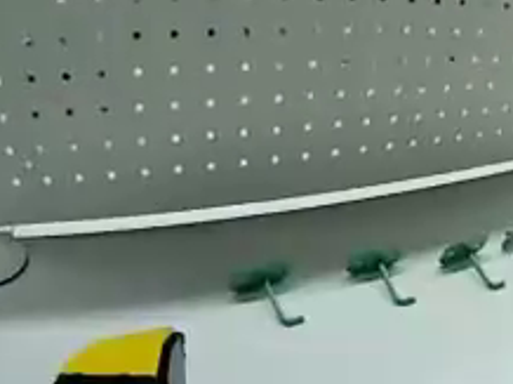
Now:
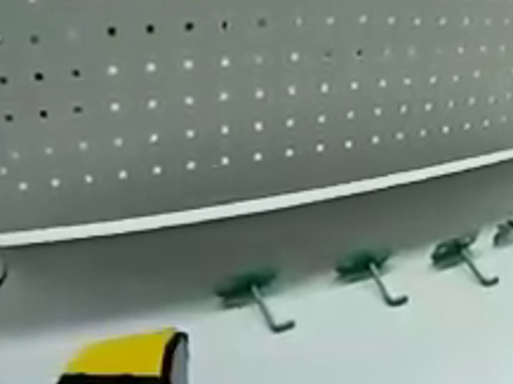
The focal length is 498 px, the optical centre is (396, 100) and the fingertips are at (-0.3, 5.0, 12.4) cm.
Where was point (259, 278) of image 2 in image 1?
[272, 275]
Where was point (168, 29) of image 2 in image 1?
[191, 34]
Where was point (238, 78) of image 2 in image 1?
[258, 83]
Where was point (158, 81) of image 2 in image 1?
[181, 83]
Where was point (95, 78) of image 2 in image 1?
[120, 80]
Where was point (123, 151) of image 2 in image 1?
[146, 150]
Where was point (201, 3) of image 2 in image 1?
[223, 10]
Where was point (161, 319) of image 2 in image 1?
[173, 312]
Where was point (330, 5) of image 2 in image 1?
[348, 15]
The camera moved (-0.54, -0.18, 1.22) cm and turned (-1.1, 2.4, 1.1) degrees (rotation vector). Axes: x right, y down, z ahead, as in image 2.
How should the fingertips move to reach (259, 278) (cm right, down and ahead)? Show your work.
In image 1: (272, 275)
Lens distortion: too large to triangulate
Depth by eye: about 30.2 cm
Right of the camera: about -8.9 cm
Down from the camera: about 11.6 cm
Offset = (right, down, depth) - fingertips = (-8.9, 11.6, 30.2) - (-0.3, 5.0, 12.4) = (-8.6, 6.6, 17.8) cm
If I closed now, would that point be between the fingertips? no
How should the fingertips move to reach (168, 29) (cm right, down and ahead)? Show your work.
In image 1: (191, 34)
Lens distortion: too large to triangulate
Depth by eye: about 29.3 cm
Right of the camera: about -14.6 cm
Down from the camera: about -4.6 cm
Offset = (right, down, depth) - fingertips = (-14.6, -4.6, 29.3) - (-0.3, 5.0, 12.4) = (-14.3, -9.6, 16.9) cm
If I closed now, would that point be between the fingertips? no
